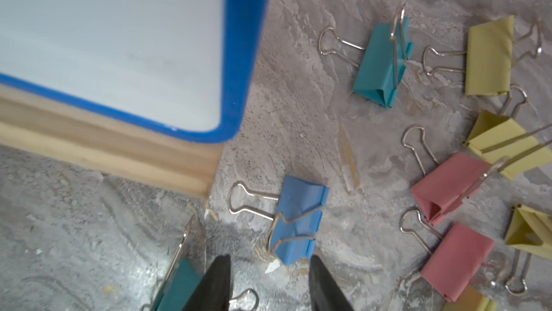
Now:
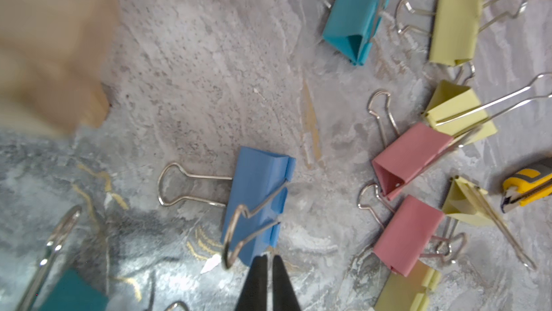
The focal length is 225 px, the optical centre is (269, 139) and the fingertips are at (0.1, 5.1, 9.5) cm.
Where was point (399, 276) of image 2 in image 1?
[451, 303]
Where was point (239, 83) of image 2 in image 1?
[289, 131]
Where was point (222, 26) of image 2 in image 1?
[275, 94]
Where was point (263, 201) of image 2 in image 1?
[298, 216]
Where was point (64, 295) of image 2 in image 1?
[181, 275]
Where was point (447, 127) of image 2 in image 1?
[494, 155]
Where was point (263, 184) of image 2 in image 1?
[301, 204]
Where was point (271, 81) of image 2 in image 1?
[313, 128]
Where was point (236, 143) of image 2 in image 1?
[288, 174]
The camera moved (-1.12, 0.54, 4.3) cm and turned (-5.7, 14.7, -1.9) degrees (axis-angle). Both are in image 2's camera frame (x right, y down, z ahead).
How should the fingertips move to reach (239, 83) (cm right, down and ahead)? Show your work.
In image 1: (289, 131)
Lens distortion: small, but non-square pixels can throw off triangulation
Estimated depth ≈ 11.8 cm
Right of the camera ≈ -1.6 cm
Down from the camera ≈ -2.7 cm
Offset = (right, down, depth) - fingertips = (-1.6, -2.7, 11.8) - (0.1, 5.1, 9.5) = (-1.7, -7.8, 2.3) cm
Between the fingers? no
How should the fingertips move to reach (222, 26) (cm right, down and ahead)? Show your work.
In image 1: (275, 94)
Lens distortion: small, but non-square pixels can throw off triangulation
Estimated depth ≈ 11.2 cm
Right of the camera ≈ -2.4 cm
Down from the camera ≈ -5.2 cm
Offset = (right, down, depth) - fingertips = (-2.4, -5.2, 11.2) - (0.1, 5.1, 9.5) = (-2.5, -10.3, 1.7) cm
Between the fingers? no
